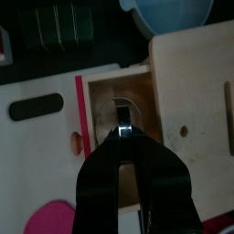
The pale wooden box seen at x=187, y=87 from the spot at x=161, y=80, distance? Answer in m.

0.029 metres.

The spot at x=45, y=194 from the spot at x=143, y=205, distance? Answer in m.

0.187 metres.

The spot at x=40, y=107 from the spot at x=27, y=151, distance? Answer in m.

0.055 metres.

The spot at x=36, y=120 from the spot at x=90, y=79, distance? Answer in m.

0.130 metres.

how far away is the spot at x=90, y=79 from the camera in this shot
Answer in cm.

14.1 centimetres.

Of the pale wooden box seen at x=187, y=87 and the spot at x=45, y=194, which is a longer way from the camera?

The spot at x=45, y=194.

